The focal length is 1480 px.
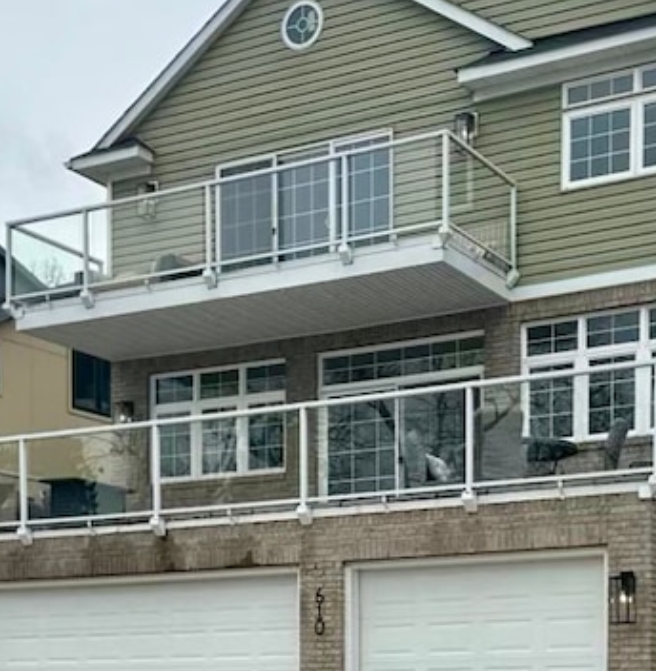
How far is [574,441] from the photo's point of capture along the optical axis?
13368mm

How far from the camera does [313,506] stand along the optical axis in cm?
1466

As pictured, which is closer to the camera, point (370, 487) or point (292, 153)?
point (370, 487)

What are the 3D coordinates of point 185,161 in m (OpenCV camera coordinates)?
(-1.86, -2.29, 19.68)

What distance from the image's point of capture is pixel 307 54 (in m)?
19.0

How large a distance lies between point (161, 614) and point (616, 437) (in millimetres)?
5435

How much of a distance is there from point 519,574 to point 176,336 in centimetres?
657

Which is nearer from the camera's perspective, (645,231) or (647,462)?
(647,462)

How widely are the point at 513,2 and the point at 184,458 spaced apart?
6.68m

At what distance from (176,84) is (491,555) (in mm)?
9015

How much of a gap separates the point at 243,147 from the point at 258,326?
8.71 ft

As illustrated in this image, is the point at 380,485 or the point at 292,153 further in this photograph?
the point at 292,153

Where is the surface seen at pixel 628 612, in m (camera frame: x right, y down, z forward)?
(2.60, 2.40, 12.62)

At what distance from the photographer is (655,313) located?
628 inches

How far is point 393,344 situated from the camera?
57.7 feet

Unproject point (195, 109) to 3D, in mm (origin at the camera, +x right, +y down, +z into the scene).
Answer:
(-1735, -2971, 19741)

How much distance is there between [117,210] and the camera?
18.0 meters

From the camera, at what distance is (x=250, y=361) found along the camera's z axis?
1863cm

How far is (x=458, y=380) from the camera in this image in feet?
55.7

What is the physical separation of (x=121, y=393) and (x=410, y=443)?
255 inches

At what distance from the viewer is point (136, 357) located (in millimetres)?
19455
